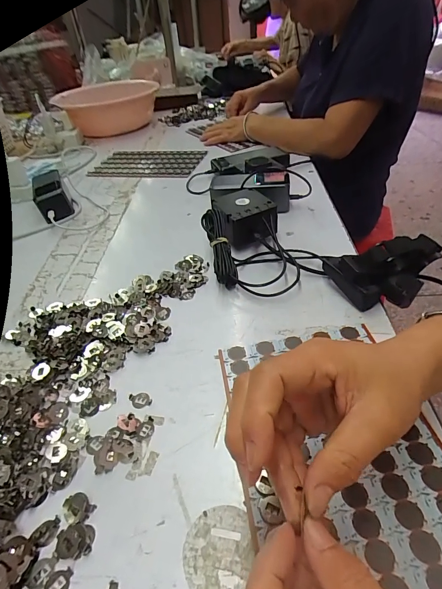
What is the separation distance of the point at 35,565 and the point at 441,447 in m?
0.304

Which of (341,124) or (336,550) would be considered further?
(341,124)

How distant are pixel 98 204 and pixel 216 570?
623mm

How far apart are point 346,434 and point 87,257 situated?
0.454 m

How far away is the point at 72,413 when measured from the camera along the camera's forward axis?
317 millimetres

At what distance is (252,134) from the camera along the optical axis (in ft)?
2.694

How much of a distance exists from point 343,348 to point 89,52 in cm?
159.4

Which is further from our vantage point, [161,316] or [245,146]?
[245,146]

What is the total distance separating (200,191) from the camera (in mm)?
652

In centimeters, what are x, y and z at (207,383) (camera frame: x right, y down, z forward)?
(-1.3, 8.6, 33.0)

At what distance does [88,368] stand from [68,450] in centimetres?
8.6

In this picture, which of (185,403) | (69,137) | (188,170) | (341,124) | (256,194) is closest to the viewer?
(185,403)

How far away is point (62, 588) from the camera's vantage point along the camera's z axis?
22.1 cm

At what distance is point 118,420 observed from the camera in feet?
0.995

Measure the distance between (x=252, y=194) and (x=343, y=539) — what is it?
0.413 metres

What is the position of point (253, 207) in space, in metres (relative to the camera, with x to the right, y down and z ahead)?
(0.044, -0.119, 0.464)

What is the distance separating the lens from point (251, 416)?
168mm

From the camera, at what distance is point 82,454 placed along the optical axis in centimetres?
28.7

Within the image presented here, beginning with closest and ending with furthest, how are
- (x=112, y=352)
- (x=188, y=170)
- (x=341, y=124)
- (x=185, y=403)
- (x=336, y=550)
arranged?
1. (x=336, y=550)
2. (x=185, y=403)
3. (x=112, y=352)
4. (x=341, y=124)
5. (x=188, y=170)

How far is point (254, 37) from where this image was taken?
6.778 ft

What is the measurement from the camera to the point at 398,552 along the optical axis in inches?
8.56

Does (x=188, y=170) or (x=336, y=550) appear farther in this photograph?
(x=188, y=170)

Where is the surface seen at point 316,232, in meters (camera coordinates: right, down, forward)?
(0.210, -0.137, 0.747)
